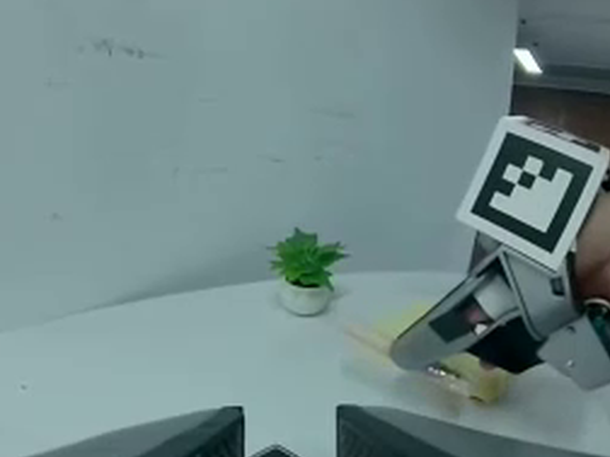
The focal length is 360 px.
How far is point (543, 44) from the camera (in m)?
3.45
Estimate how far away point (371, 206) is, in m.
0.84
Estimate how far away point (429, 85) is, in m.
0.92
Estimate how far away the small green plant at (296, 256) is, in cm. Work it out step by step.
Real span ≈ 7.6 cm
Opposite edges: (274, 247), (330, 270)
Span in the image = √((330 - 274)² + (270 - 247)²) = 61 px
Distance from the camera = focal length × real span / span in the image = 360 × 7.6 / 61 = 44.9 cm
